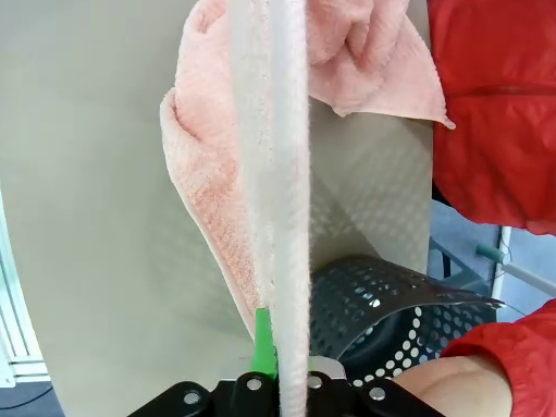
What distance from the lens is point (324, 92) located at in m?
0.474

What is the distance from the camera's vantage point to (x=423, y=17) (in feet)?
1.660

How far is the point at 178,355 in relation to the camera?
0.511 metres

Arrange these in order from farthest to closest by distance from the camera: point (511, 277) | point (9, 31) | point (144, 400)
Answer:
1. point (511, 277)
2. point (144, 400)
3. point (9, 31)

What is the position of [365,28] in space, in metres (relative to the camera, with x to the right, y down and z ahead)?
(0.102, -0.211, 0.421)

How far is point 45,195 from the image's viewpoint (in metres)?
0.421

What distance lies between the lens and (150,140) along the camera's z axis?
447mm

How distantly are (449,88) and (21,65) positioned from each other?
55.4cm

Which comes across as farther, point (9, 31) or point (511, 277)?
point (511, 277)

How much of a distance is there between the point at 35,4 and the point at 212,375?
0.559 meters

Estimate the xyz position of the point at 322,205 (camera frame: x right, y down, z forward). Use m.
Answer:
(0.060, -0.005, 0.523)

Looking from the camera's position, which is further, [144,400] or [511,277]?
[511,277]

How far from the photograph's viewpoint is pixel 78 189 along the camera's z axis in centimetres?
43.3

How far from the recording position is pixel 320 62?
450mm

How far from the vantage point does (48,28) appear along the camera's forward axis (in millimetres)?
382

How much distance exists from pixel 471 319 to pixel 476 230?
149.3 centimetres

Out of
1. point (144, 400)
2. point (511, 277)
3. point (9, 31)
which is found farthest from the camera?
point (511, 277)

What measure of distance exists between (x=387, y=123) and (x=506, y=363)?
378 millimetres

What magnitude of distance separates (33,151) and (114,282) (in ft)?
0.642

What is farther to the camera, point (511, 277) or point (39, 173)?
point (511, 277)

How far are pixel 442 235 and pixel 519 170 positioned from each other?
1.373 metres

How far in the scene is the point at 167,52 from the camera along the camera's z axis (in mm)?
430

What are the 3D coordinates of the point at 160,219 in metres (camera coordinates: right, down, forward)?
(-0.144, 0.012, 0.468)
